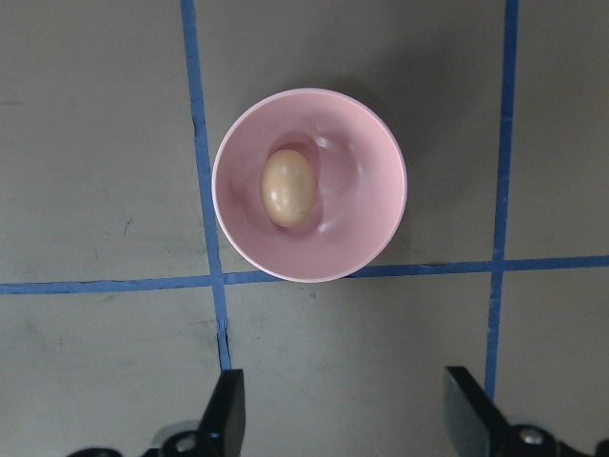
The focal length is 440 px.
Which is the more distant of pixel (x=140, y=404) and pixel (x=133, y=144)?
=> Pixel (x=140, y=404)
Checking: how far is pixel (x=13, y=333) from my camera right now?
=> 39.2 cm
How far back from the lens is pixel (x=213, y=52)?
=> 33.1 cm
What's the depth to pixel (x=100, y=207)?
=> 36.2 cm
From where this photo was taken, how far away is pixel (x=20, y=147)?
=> 34.9 cm
